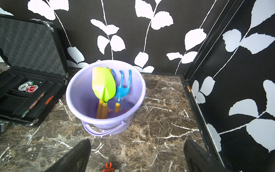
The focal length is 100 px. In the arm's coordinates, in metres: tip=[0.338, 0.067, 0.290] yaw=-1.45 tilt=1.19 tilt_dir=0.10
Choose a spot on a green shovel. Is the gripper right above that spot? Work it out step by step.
Green shovel: at (104, 87)
Going straight down, the gripper lands at: (131, 168)
Gap right in the image ≈ -0.099 m
Gap up in the image ≈ 0.183 m
Image right, in the arm's axes = (cos(yaw), sin(yaw)) = (cos(-1.45), sin(-1.45)) = (0.121, -0.993)
Image up, in the arm's axes = (-sin(yaw), cos(yaw)) = (0.993, 0.121)
Move = gap right × image right + gap up × image up = -0.099 × (0.121, -0.993) + 0.183 × (0.993, 0.121) = (0.170, 0.120) m
Target = tip + move = (0.338, 0.067) + (0.170, 0.120) = (0.508, 0.187) m
Distance to move = √(0.170² + 0.120²) = 0.208 m
Lined up (within 0.02 m)? 0.208 ≥ 0.02, so no
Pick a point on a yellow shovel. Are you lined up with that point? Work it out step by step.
Yellow shovel: at (96, 71)
Going straight down, the gripper lands at: (131, 168)
Gap right in the image ≈ -0.127 m
Gap up in the image ≈ 0.223 m
Image right, in the arm's axes = (cos(yaw), sin(yaw)) = (cos(-1.45), sin(-1.45)) = (0.121, -0.993)
Image up, in the arm's axes = (-sin(yaw), cos(yaw)) = (0.993, 0.121)
Move = gap right × image right + gap up × image up = -0.127 × (0.121, -0.993) + 0.223 × (0.993, 0.121) = (0.206, 0.153) m
Target = tip + move = (0.338, 0.067) + (0.206, 0.153) = (0.544, 0.220) m
Distance to move = √(0.206² + 0.153²) = 0.257 m
Lined up (within 0.02 m)? 0.257 ≥ 0.02, so no
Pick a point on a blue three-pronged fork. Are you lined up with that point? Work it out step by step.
Blue three-pronged fork: at (122, 89)
Going straight down, the gripper lands at: (131, 168)
Gap right in the image ≈ -0.041 m
Gap up in the image ≈ 0.201 m
Image right, in the arm's axes = (cos(yaw), sin(yaw)) = (cos(-1.45), sin(-1.45)) = (0.121, -0.993)
Image up, in the arm's axes = (-sin(yaw), cos(yaw)) = (0.993, 0.121)
Move = gap right × image right + gap up × image up = -0.041 × (0.121, -0.993) + 0.201 × (0.993, 0.121) = (0.195, 0.065) m
Target = tip + move = (0.338, 0.067) + (0.195, 0.065) = (0.533, 0.132) m
Distance to move = √(0.195² + 0.065²) = 0.206 m
Lined up (within 0.02 m)? 0.206 ≥ 0.02, so no
